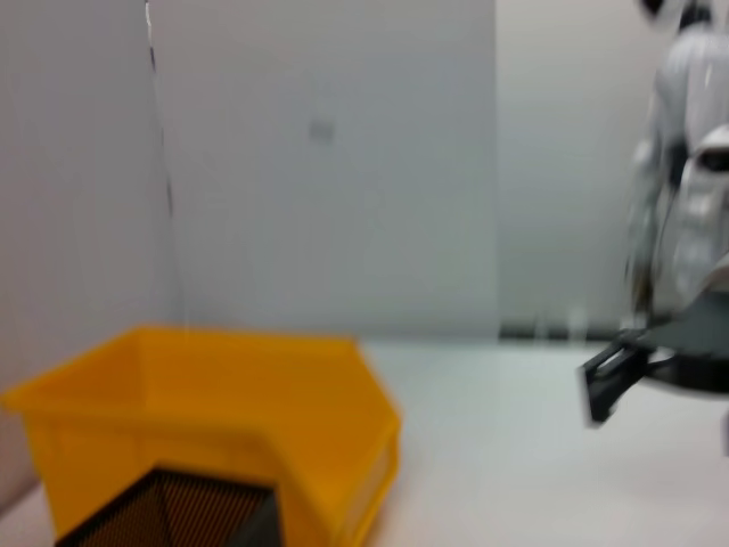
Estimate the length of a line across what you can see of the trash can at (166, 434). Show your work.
True span ≈ 23.5 cm
Opposite edges: (26, 428), (397, 445)
Apparent span = sqrt((397 - 26)^2 + (445 - 428)^2) = 371 px
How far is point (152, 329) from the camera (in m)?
0.531
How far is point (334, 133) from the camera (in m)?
0.807
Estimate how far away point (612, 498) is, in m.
0.485
